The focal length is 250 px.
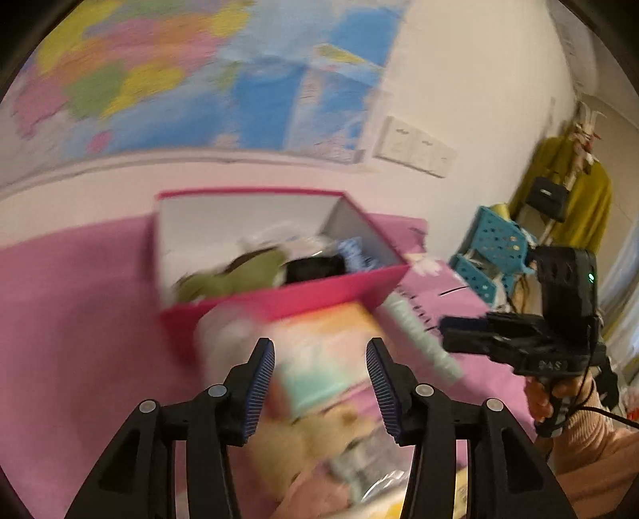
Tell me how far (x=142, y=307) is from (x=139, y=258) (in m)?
0.09

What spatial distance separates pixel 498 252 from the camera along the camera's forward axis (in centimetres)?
70.9

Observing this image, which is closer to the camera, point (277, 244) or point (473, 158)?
point (277, 244)

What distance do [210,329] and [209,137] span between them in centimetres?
27.1

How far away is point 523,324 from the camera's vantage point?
180mm

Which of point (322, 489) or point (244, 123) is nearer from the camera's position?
point (322, 489)

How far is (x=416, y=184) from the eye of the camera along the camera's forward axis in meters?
0.51

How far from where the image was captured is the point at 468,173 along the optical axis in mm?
573

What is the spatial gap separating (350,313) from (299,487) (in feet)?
0.59

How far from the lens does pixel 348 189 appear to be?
0.44m

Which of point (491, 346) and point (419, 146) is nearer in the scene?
point (491, 346)

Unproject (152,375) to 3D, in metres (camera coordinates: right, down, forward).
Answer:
(-0.165, 0.094, 0.185)

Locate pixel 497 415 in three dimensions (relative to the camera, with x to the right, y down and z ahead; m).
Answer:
(0.057, 0.043, 0.054)

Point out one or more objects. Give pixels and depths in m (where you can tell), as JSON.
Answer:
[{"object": "peach-coloured sleeve", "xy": [594, 456]}, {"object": "green plush toy", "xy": [240, 272], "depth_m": 0.239}, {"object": "pink cloth", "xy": [80, 320]}]

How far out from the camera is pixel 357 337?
234 millimetres

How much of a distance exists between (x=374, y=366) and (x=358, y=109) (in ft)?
1.29

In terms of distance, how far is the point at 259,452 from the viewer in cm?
13.9

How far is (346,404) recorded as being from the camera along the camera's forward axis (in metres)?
0.23
